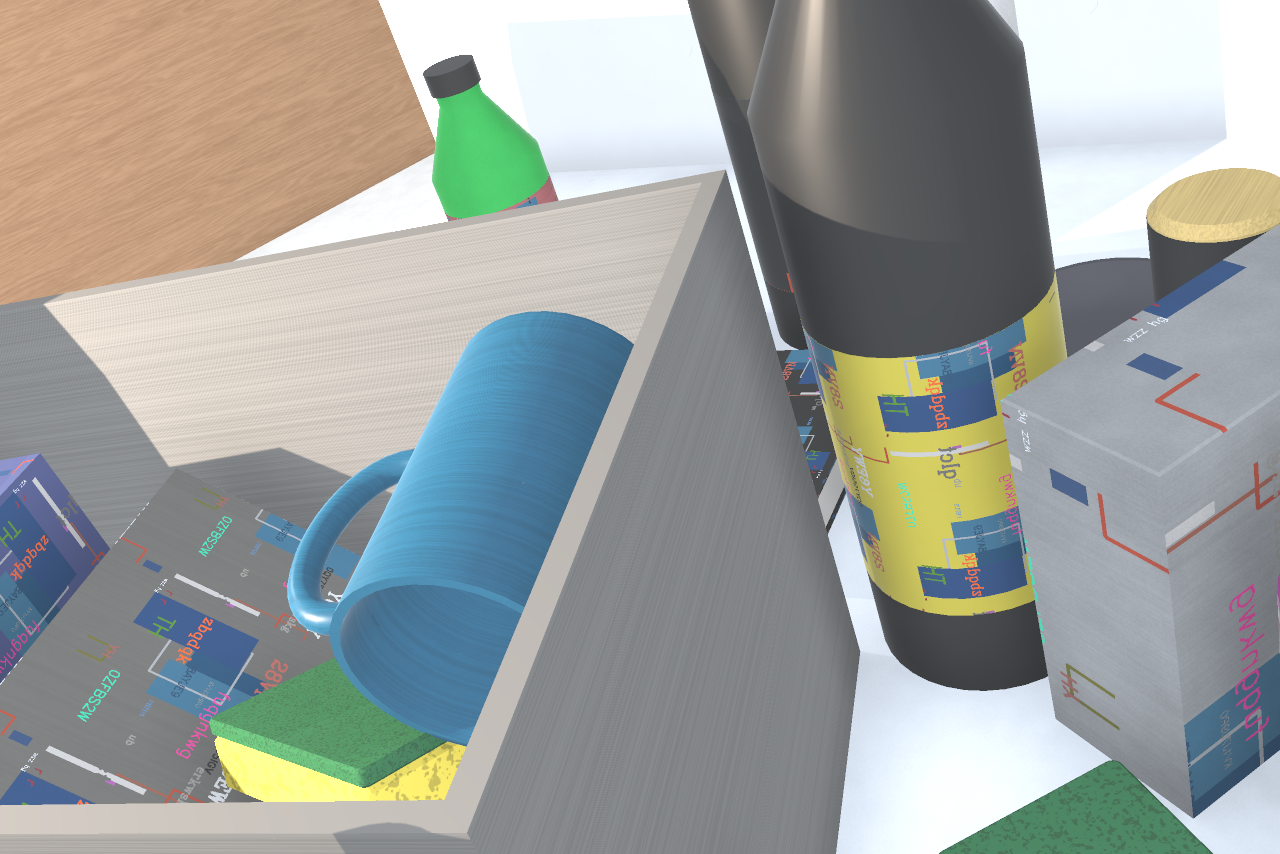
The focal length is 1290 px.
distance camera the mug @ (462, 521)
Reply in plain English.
From the viewpoint of this photo, the mug @ (462, 521) is 34 centimeters away.
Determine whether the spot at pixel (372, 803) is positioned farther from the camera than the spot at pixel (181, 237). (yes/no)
No
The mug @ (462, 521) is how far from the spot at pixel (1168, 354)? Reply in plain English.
Taking depth into account, the spot at pixel (1168, 354) and the mug @ (462, 521) are 22 centimeters apart.
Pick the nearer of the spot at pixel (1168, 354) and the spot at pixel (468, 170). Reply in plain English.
Weighing the spot at pixel (1168, 354) against the spot at pixel (468, 170) for camera distance, the nearer is the spot at pixel (1168, 354).
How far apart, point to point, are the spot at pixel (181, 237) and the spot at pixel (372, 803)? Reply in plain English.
The distance separating the spot at pixel (181, 237) and the spot at pixel (372, 803) is roughly 326 centimeters.
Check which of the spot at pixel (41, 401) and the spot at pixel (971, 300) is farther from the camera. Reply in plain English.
Between the spot at pixel (41, 401) and the spot at pixel (971, 300), the more distant from the lens is the spot at pixel (41, 401).
